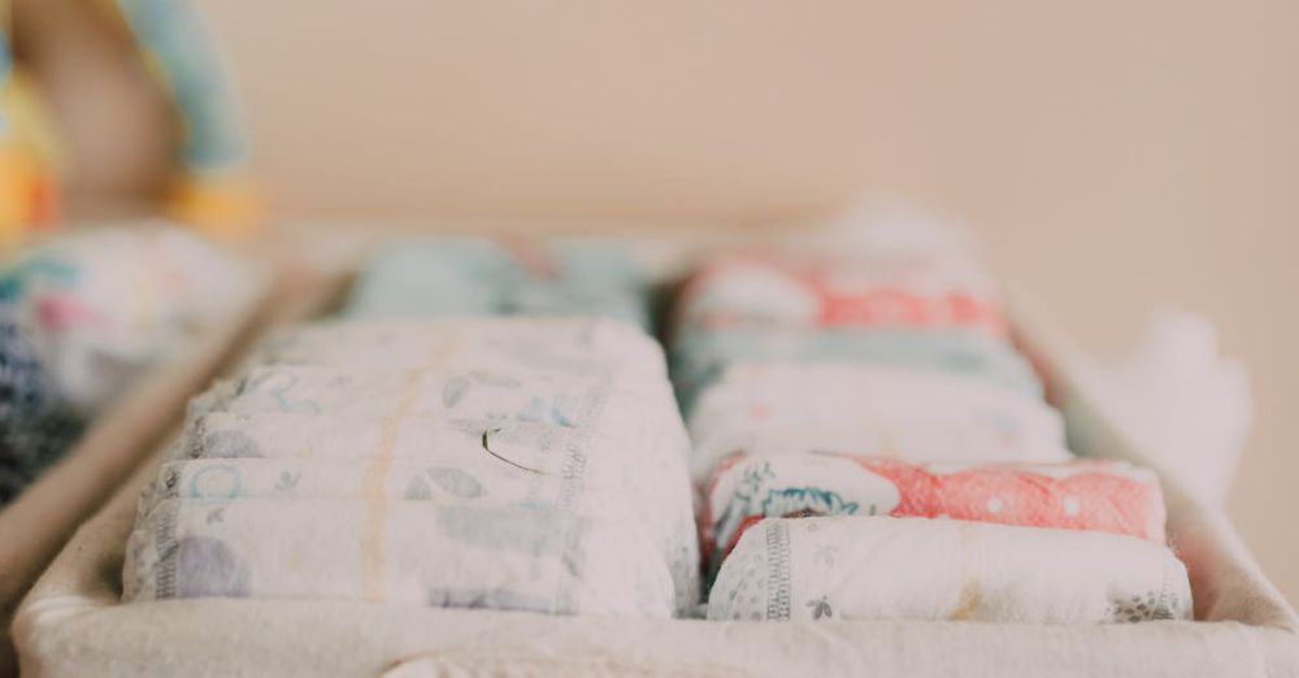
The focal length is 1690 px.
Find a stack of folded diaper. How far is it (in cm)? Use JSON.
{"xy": [431, 465], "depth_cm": 63.9}
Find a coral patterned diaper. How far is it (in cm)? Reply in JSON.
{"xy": [934, 492], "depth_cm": 67.3}
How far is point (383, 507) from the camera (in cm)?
62.4
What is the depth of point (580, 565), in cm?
61.7
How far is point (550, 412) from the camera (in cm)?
66.6
